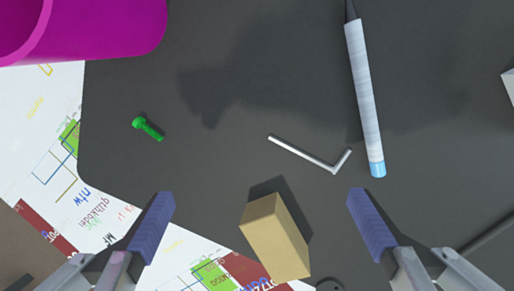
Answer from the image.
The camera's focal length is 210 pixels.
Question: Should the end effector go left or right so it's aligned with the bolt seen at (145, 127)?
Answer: Left.

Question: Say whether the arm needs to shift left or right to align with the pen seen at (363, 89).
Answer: Right.

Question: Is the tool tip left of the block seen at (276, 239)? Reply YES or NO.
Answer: YES.

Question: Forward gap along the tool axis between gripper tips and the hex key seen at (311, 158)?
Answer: ~1.6 in.

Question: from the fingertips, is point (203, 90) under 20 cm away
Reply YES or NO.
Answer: YES.

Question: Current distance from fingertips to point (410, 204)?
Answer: ~4.7 in.

